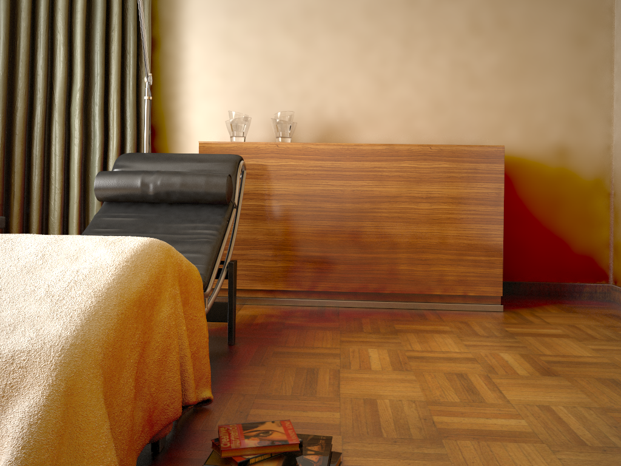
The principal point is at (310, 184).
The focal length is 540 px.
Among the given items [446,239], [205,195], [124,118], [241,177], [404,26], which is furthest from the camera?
[404,26]

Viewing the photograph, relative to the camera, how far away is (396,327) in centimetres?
252

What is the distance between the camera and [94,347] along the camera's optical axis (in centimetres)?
94

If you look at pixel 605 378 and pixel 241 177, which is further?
pixel 241 177

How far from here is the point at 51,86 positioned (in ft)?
9.62

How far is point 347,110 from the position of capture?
3.37 metres

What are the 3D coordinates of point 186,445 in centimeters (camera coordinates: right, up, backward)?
(-31, -65, -133)

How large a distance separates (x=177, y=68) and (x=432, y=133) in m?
1.67

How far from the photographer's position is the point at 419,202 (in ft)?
9.54

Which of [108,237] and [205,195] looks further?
[205,195]

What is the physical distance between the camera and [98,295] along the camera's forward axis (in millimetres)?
1035

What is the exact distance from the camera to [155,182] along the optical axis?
2205 millimetres

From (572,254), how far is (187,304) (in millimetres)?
2656

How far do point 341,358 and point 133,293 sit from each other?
1.13 m

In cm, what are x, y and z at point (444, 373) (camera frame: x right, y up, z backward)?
(47, -67, -189)

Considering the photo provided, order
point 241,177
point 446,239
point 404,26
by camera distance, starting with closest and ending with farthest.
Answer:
1. point 241,177
2. point 446,239
3. point 404,26

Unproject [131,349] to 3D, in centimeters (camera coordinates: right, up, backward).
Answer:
(-37, -34, -109)

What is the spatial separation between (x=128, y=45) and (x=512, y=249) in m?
2.62

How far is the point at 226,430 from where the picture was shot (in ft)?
4.07

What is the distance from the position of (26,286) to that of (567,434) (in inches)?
54.4

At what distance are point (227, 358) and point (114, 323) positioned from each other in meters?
1.06

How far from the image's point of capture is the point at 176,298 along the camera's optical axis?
4.45ft
